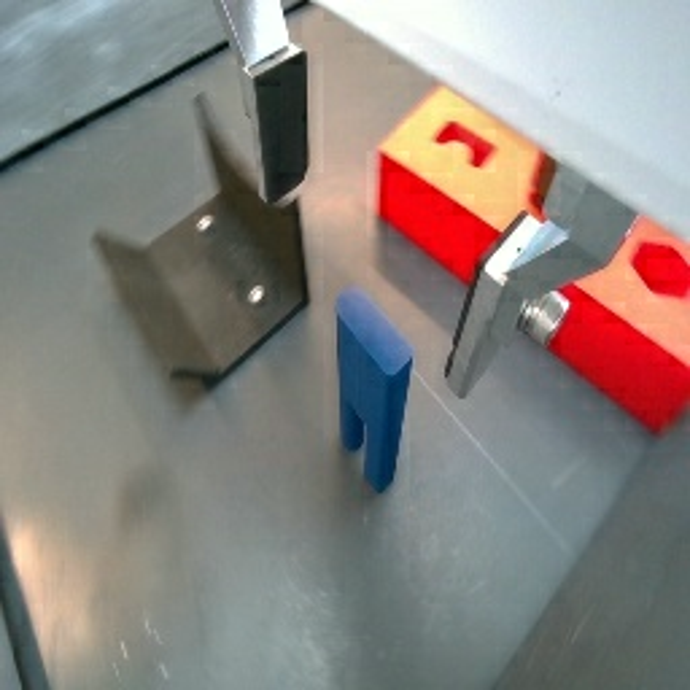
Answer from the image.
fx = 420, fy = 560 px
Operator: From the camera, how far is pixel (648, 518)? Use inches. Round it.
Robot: Around 9 inches.
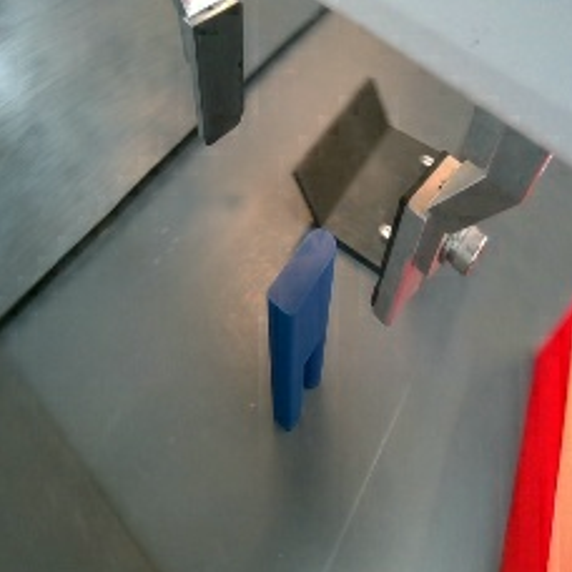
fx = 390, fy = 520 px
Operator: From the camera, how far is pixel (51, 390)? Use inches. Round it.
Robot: Around 10 inches.
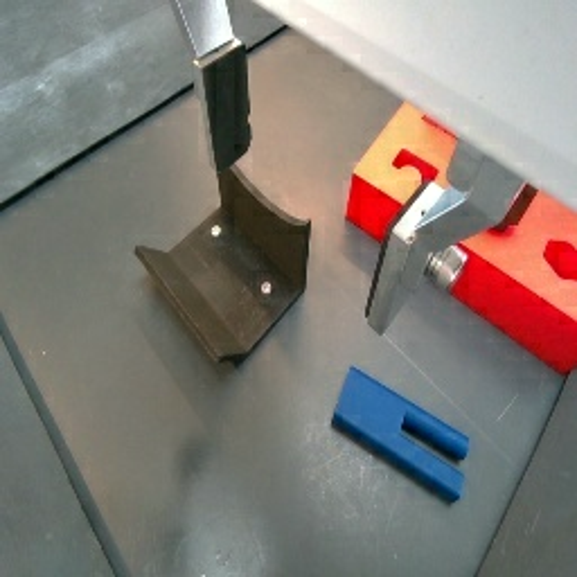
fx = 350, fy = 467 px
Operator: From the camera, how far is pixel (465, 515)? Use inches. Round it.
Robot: Around 10 inches.
